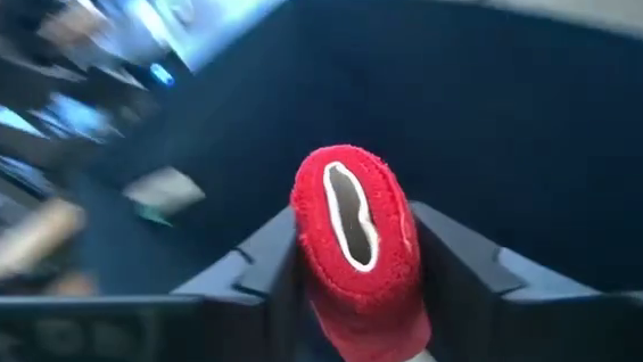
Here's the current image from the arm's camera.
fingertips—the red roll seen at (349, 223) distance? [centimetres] Approximately 2.4 cm
